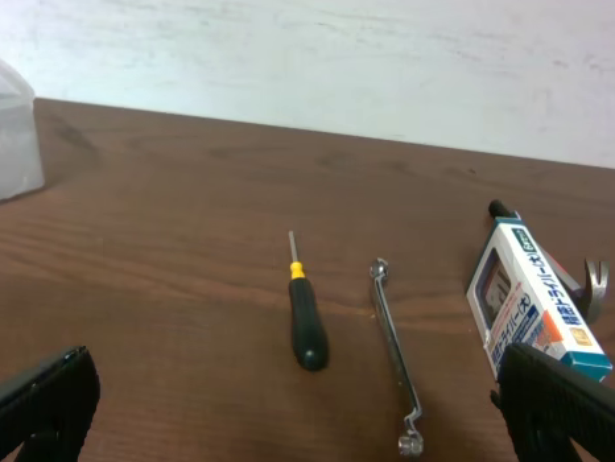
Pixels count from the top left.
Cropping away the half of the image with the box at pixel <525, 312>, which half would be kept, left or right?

Left.

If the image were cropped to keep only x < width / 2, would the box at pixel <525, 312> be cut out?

Yes.

